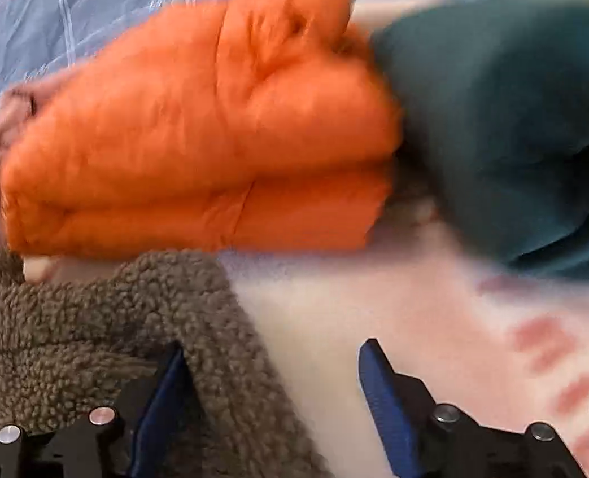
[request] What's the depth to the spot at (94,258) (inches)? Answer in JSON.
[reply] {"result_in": 6.6}
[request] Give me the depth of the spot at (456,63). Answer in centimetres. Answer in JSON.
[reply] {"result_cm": 12.8}
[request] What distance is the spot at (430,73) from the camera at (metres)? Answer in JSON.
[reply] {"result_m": 0.143}
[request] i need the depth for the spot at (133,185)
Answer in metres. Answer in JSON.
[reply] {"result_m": 0.147}
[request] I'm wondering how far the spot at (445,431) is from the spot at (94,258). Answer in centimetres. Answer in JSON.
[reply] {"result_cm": 17.9}
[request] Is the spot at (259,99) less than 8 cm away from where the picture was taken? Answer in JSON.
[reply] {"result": false}
